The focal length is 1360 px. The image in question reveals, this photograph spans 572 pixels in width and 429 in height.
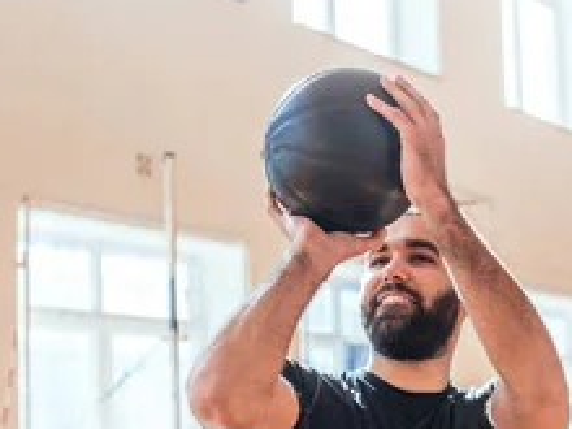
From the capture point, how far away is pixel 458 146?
29.3 ft

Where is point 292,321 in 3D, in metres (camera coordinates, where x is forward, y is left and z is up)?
(1.65, -0.01, -0.13)

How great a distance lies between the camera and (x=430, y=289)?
6.11 feet

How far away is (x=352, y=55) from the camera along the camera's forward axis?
8084 mm

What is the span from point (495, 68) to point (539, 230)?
121 cm

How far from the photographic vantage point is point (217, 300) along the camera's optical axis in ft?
23.4

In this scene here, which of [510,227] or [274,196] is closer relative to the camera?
[274,196]

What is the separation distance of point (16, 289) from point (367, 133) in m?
4.32

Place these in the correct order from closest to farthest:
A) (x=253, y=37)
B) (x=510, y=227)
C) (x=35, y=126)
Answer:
(x=35, y=126)
(x=253, y=37)
(x=510, y=227)

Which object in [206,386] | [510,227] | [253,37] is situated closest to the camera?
[206,386]

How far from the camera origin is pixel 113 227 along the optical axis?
655cm

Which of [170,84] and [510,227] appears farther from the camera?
[510,227]

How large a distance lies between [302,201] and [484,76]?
770cm

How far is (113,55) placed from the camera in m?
6.55

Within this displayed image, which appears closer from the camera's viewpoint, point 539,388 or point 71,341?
point 539,388

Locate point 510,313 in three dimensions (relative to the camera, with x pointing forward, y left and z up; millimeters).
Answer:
(1674, -280, -123)

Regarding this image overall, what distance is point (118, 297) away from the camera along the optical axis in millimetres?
6845

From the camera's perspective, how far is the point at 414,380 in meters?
1.87

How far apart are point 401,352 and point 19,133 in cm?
441

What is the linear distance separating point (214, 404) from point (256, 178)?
564cm

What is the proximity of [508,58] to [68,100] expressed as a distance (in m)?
4.90

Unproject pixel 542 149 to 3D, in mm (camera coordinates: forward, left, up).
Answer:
(9949, -1889, 482)

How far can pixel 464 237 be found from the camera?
5.44ft
